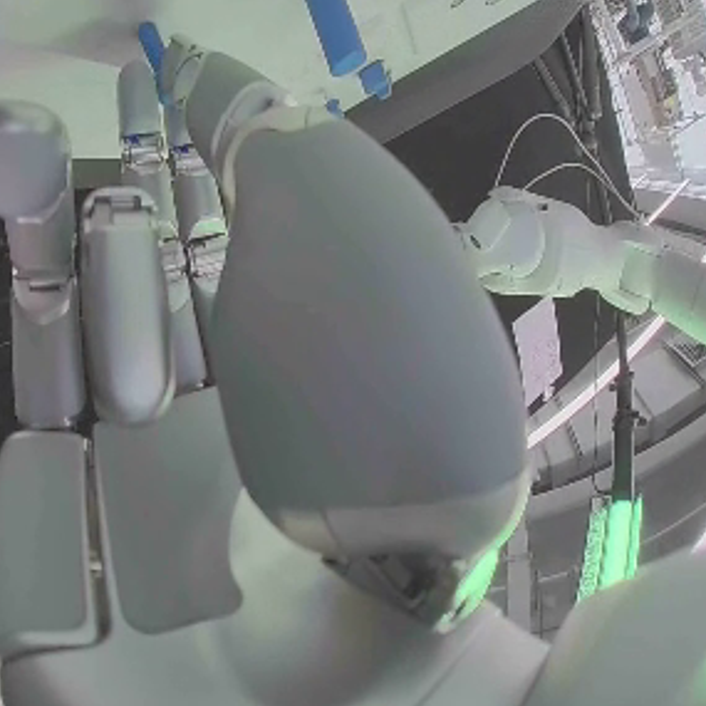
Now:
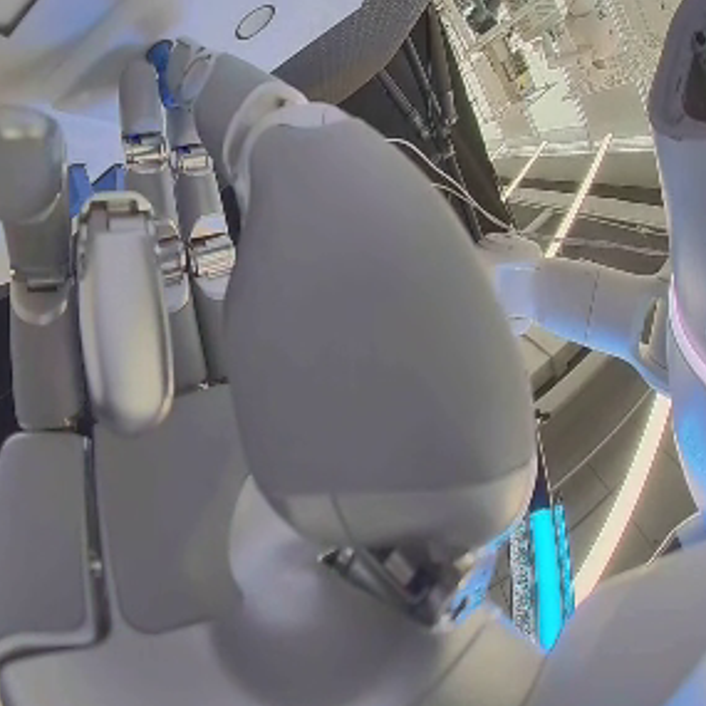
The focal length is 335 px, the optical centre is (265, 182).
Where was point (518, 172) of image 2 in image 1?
[657, 207]
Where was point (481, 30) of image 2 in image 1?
[632, 40]
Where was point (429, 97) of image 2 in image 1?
[578, 93]
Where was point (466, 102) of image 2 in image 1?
[612, 111]
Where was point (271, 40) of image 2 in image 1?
[493, 12]
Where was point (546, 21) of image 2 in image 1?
[697, 40]
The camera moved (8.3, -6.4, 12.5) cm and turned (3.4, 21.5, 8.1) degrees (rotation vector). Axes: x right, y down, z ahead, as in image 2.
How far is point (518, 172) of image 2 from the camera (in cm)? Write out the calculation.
Same point in image 1: (657, 207)
Lens distortion: too large to triangulate
Estimated depth ≈ 372.5 cm
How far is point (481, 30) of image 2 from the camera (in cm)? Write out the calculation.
Same point in image 1: (632, 40)
Lens distortion: too large to triangulate
Estimated depth ≈ 306.2 cm
